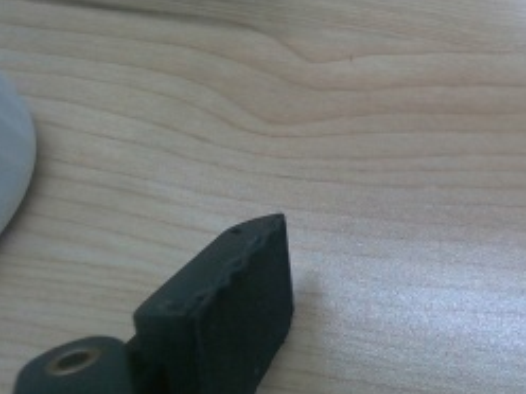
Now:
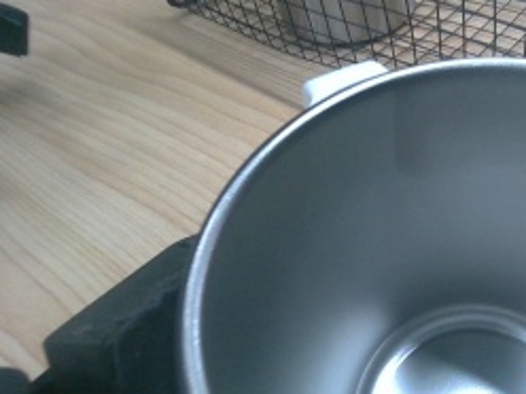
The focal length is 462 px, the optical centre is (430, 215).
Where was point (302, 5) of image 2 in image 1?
out of view
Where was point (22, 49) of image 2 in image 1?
out of view
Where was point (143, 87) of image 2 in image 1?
out of view
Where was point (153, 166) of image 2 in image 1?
out of view
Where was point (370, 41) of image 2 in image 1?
out of view
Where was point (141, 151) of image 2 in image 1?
out of view
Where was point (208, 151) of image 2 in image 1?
out of view
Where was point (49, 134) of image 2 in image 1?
out of view
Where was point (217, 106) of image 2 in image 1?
out of view
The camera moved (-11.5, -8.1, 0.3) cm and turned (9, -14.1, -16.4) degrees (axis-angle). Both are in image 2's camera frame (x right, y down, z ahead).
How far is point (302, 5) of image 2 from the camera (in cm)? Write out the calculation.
Match in image 1: out of view, so can't triangulate
Depth by eye: about 26.0 cm
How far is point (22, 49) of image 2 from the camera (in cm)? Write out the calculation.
Match in image 1: out of view, so can't triangulate
Depth by eye: about 24.4 cm
